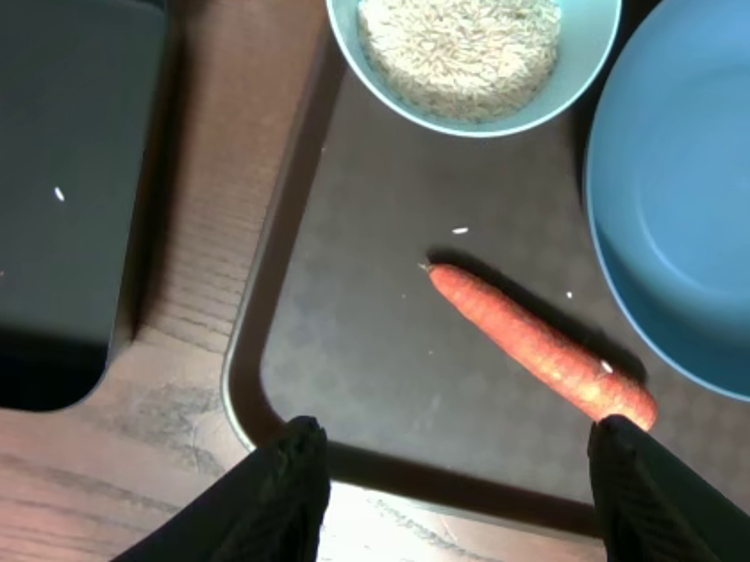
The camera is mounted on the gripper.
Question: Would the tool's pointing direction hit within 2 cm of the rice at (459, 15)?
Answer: No

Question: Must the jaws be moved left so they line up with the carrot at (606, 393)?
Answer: No

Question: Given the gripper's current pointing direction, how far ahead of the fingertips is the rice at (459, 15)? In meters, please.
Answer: ~0.208 m

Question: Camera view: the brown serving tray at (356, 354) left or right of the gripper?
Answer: Left

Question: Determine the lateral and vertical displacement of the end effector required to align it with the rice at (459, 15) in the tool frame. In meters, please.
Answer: Right 0.002 m; up 0.049 m

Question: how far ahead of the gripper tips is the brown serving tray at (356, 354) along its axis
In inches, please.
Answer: ~6.2 in

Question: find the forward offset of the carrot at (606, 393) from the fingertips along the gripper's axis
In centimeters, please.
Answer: ~14.0 cm

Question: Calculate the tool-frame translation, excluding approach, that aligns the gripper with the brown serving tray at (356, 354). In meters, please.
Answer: Left 0.047 m; down 0.100 m

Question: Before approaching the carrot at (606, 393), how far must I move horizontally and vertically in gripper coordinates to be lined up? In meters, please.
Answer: Right 0.070 m; down 0.109 m

